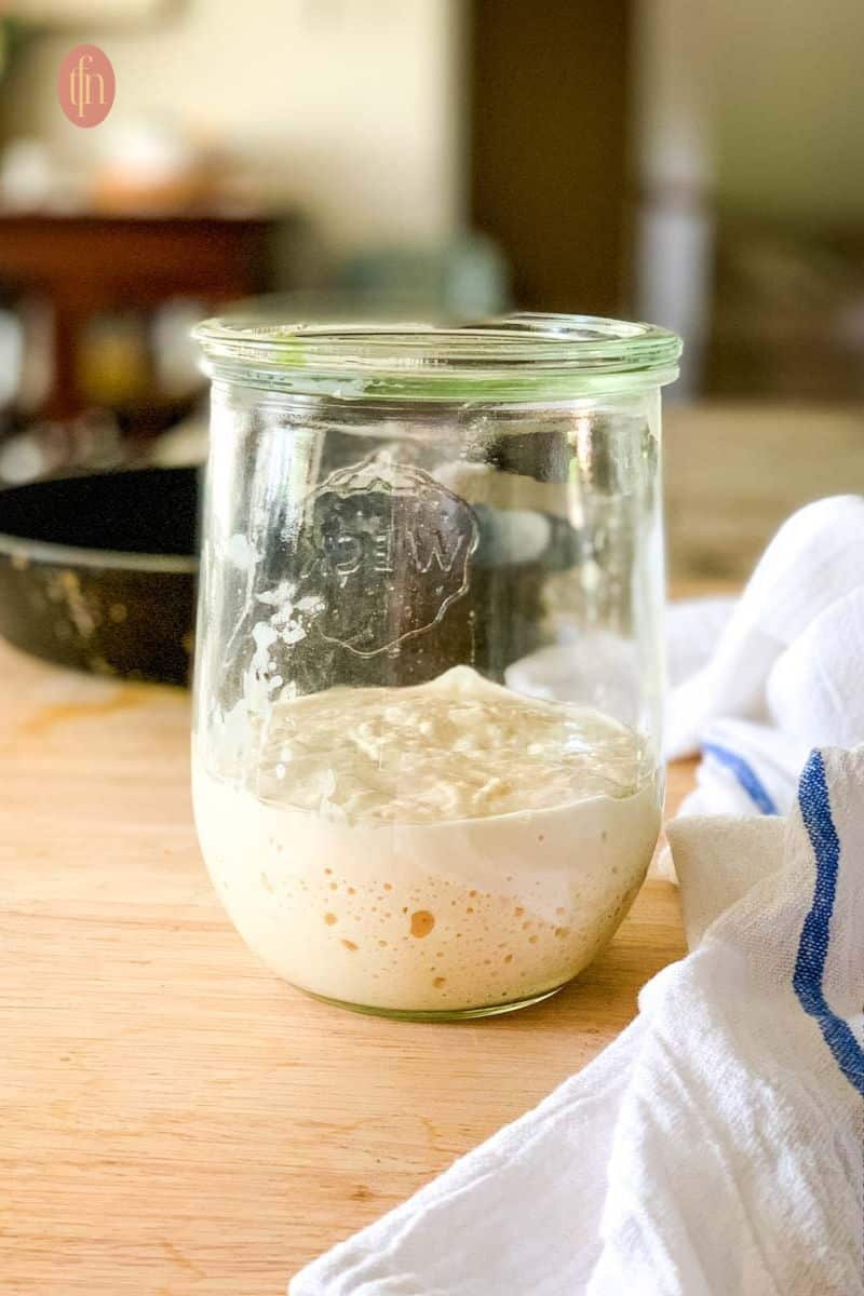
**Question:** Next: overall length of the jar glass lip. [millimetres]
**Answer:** about 101 mm

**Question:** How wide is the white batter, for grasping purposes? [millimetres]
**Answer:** about 99 mm

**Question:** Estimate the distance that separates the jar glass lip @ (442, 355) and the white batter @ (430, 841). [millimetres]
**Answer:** about 102 mm

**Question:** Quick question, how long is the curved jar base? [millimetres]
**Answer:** about 61 mm

